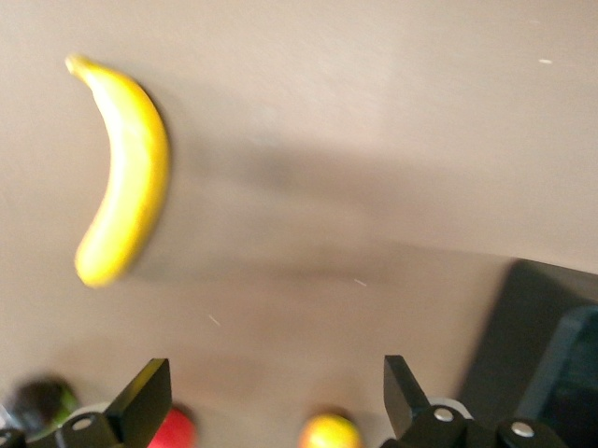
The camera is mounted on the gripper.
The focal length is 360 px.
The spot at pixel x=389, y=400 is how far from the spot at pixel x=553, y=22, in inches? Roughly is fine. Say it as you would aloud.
eleven inches
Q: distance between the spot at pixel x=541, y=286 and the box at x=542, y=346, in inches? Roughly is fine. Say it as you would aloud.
two inches
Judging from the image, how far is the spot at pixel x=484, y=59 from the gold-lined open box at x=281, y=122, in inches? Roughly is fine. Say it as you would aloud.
not in frame
